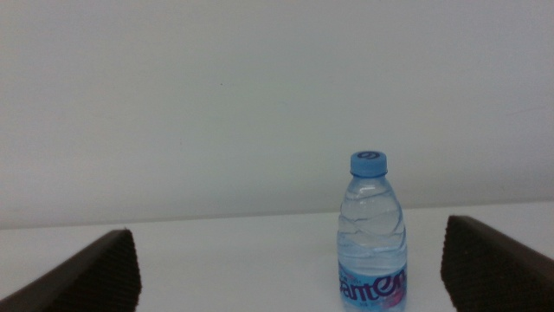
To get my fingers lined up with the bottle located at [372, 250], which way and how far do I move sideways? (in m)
0.079 metres right
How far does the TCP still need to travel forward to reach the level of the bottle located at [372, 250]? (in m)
0.197 metres
